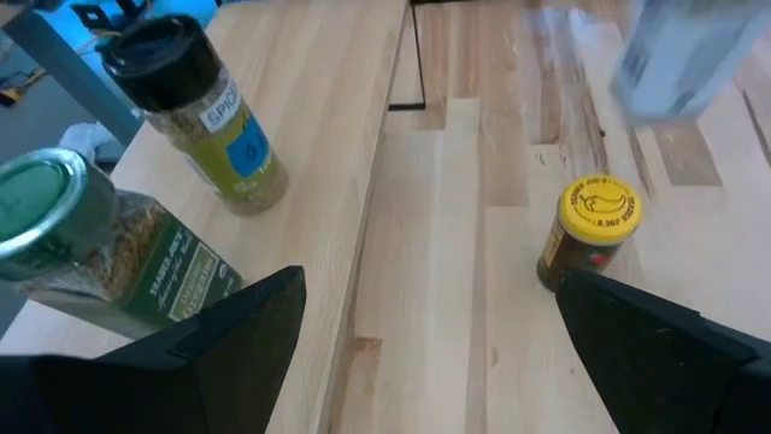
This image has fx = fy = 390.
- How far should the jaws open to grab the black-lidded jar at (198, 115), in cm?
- 4.1 centimeters
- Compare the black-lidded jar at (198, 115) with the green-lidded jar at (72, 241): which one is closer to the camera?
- the green-lidded jar
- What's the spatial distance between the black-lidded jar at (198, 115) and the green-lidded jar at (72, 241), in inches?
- 3.4 inches
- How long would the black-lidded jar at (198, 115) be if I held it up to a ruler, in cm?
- 11.1 centimeters
